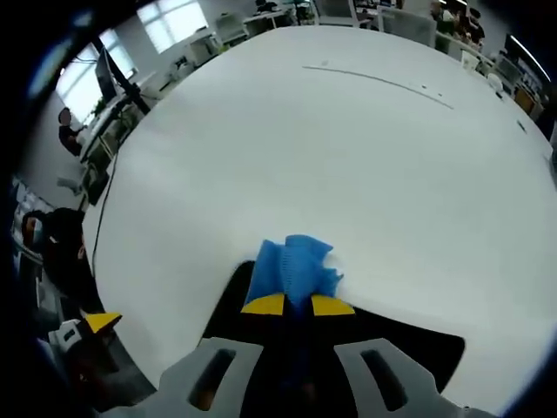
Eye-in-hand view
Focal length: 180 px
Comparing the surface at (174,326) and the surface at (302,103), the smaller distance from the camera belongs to the surface at (174,326).
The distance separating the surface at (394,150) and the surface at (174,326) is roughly thirty-one centimetres.
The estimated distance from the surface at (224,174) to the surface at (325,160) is eleven centimetres.
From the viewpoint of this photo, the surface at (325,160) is eighteen centimetres away.
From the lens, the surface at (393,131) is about eighteen centimetres away.
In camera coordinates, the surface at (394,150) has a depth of seventeen centimetres.
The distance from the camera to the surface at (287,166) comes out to eighteen centimetres.
